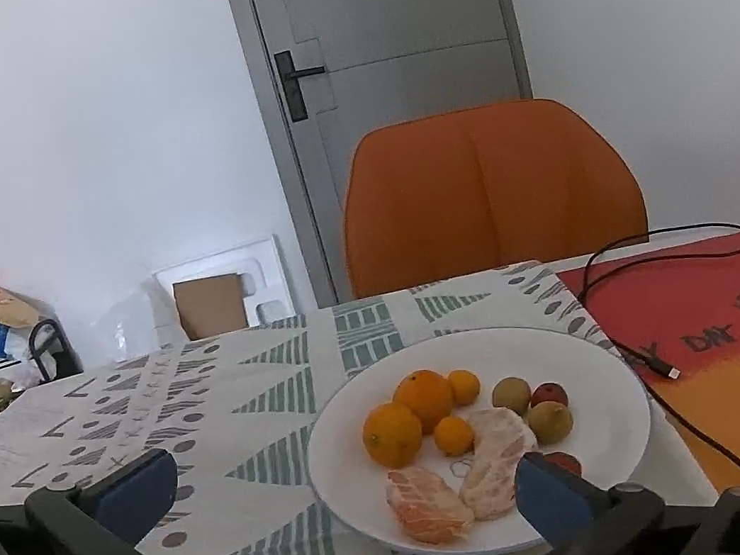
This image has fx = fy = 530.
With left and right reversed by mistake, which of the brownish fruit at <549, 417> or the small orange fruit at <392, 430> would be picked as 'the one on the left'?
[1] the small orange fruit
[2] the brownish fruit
[2] the brownish fruit
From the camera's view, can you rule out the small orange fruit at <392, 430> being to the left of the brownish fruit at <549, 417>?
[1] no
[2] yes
[1] no
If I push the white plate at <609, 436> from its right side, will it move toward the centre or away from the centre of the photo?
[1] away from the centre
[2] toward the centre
[2] toward the centre
